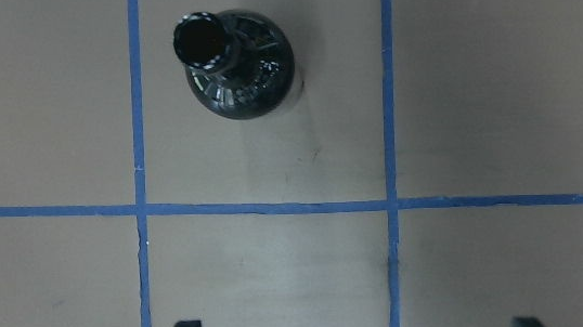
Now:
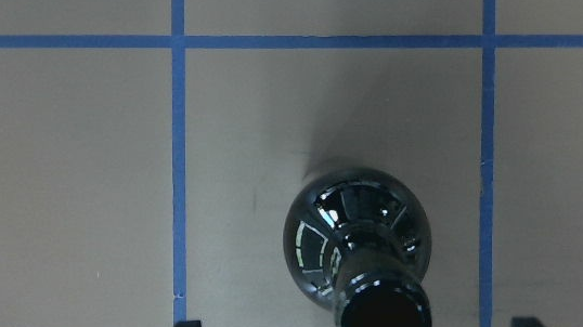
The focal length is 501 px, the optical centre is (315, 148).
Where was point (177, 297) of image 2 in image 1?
[137, 169]
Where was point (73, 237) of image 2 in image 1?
[51, 123]
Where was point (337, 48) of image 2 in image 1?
out of view
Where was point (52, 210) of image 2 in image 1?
[34, 101]
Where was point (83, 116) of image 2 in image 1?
[57, 23]
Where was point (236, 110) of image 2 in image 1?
[180, 14]
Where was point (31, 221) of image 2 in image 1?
[18, 110]
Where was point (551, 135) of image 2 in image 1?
[439, 25]
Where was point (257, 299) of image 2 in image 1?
[202, 169]
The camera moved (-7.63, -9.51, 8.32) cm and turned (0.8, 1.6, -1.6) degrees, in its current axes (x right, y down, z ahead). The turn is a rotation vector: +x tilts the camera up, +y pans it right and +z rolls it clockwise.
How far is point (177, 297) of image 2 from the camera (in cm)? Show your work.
In image 1: (137, 169)
Lens distortion: small
Corrected for the turn = (137, 169) rotated by (-0.8, -1.6, 1.6) degrees = (120, 171)
Parallax in y = 171 − 297 = -126 px
Pixels from centre = 171 − 148 = 23 px
Depth = (focal length × move down − pixels from centre × move ahead) ÷ parallax = (501 × (-9.51) − 23 × 8.32) ÷ (-126) = (-4764.51 − 191.36) ÷ (-126) = -4955.87 ÷ (-126) = 39.3 cm
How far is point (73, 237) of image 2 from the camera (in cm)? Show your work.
In image 1: (51, 123)
Lens distortion: small
Corrected for the turn = (51, 123) rotated by (-0.8, -1.6, 1.6) degrees = (34, 122)
Parallax in y = 122 − 237 = -115 px
Pixels from centre = 122 − 148 = -26 px
Depth = (focal length × move down − pixels from centre × move ahead) ÷ parallax = (501 × (-9.51) − (-26) × 8.32) ÷ (-115) = (-4764.51 − (-216.32)) ÷ (-115) = -4548.19 ÷ (-115) = 39.5 cm
